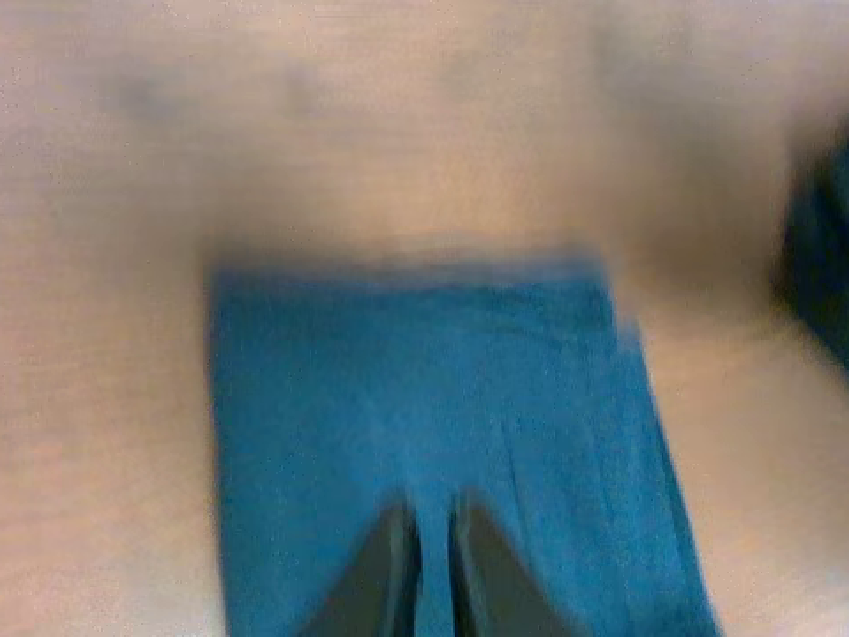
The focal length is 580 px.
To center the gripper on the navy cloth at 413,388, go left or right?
Left.

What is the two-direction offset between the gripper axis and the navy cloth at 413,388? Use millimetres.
Left 12 mm, then down 105 mm.

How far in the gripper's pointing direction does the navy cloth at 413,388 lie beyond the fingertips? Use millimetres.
204 mm.

